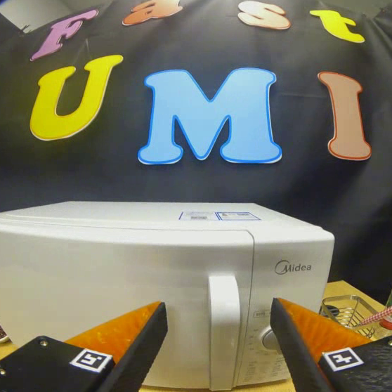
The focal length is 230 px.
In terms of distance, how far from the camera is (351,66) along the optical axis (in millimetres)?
491

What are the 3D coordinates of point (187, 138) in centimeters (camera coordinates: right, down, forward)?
(-2.2, -15.1, 51.5)

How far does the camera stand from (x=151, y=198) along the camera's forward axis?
0.519 metres

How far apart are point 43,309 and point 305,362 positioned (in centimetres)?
22.1

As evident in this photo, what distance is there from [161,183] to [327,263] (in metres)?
0.417

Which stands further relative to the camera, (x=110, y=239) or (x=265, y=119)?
(x=265, y=119)

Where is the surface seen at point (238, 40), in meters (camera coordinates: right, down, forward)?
(0.106, -0.535, 0.523)

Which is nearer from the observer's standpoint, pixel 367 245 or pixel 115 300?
pixel 115 300

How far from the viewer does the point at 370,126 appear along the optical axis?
0.479 meters

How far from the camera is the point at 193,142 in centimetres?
51.3

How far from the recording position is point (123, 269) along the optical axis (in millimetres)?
156

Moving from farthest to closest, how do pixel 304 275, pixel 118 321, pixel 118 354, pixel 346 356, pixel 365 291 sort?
pixel 365 291, pixel 304 275, pixel 118 321, pixel 118 354, pixel 346 356

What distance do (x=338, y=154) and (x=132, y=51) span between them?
67.3 centimetres

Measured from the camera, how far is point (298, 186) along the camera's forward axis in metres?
0.491

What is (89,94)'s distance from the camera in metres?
0.542

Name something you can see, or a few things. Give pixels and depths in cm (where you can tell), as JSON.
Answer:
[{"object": "striped straw-like stick", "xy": [386, 313], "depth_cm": 17.1}, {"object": "white microwave", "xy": [116, 281], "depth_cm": 15.6}, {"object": "round knob", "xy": [267, 337], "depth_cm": 15.5}, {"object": "wire basket", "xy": [351, 311]}]

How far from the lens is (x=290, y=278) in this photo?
15.4cm

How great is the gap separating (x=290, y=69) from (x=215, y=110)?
0.875ft
